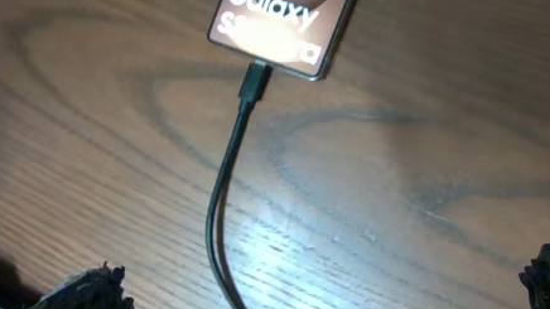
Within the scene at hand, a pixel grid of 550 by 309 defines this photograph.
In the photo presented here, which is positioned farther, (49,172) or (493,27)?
(49,172)

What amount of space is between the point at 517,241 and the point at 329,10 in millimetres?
163

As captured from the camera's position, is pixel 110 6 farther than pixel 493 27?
Yes

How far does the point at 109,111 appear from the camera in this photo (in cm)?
28.0

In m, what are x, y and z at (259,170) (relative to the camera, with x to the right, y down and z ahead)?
(-0.009, 0.010, 0.249)

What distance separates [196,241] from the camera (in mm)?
262

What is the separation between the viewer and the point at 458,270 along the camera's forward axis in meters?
0.214

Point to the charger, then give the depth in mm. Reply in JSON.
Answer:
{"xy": [216, 196], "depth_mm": 255}

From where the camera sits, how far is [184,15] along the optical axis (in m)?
0.263

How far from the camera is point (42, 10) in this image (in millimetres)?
297

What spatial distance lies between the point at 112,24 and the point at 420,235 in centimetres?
23.6

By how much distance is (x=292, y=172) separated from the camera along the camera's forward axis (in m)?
0.242

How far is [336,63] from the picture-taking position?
0.234 metres

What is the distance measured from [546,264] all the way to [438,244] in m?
0.142

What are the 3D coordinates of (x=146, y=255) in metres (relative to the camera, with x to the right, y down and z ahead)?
(-0.081, 0.065, 0.272)

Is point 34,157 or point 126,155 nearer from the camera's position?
point 126,155

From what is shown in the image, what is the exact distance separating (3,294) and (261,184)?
0.206m

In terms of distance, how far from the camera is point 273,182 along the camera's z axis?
24.6 cm
